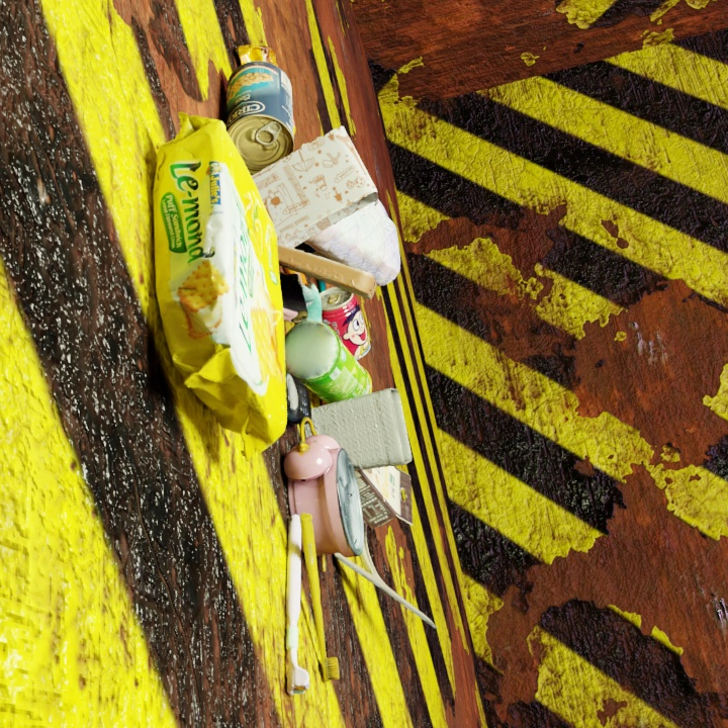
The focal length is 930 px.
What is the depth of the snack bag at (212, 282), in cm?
74.7
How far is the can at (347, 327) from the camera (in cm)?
132.7
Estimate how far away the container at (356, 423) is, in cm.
110.6
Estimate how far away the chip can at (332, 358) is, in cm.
114.1
